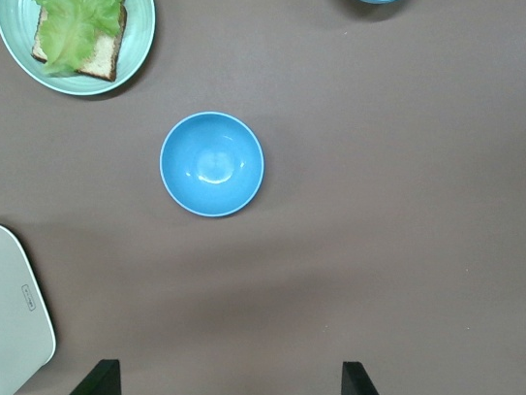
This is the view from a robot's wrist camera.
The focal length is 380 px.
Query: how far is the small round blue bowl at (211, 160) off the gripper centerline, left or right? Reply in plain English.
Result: The lateral offset of the small round blue bowl at (211, 160) from the gripper fingertips is 53 millimeters to the left.
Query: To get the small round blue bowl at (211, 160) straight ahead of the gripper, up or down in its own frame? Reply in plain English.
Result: In the gripper frame, pointing straight at the small round blue bowl at (211, 160) requires the gripper to move up.
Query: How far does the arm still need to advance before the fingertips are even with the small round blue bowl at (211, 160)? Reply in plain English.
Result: Along where the gripper points, the separation between its tips and the small round blue bowl at (211, 160) is 372 millimeters.
